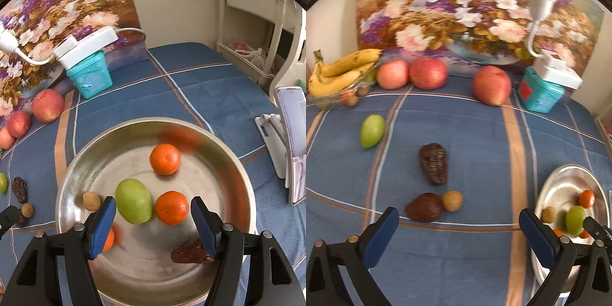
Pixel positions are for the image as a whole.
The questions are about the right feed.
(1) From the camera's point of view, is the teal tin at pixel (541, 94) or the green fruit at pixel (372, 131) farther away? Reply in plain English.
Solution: The farther one is the teal tin.
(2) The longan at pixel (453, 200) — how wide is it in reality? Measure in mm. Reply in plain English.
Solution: About 25mm, judging by the image.
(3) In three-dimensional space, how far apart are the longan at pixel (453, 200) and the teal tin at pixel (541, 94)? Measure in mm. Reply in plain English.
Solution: roughly 261mm
